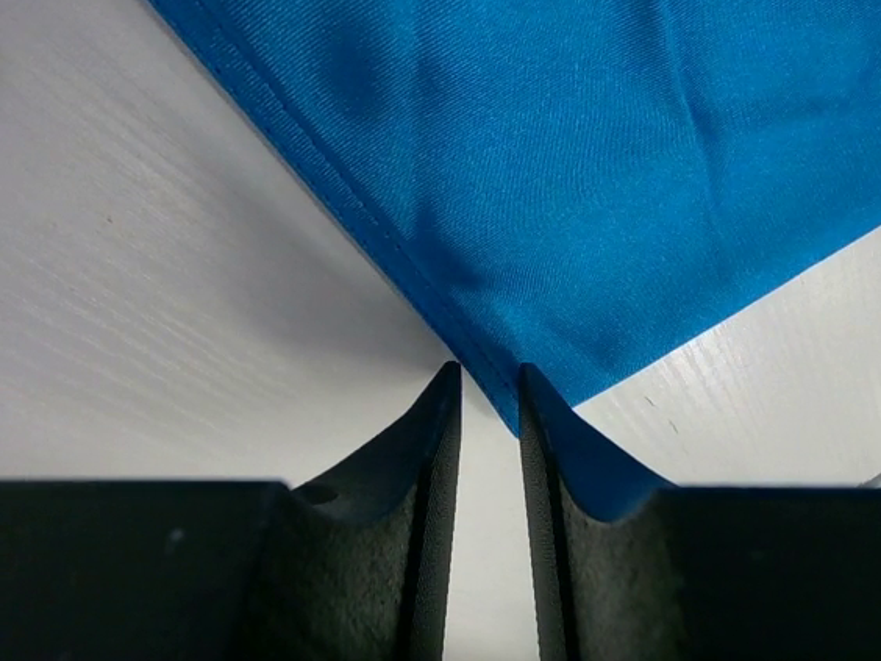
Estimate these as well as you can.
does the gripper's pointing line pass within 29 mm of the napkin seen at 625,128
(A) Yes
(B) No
B
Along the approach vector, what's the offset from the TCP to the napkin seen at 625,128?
28 mm
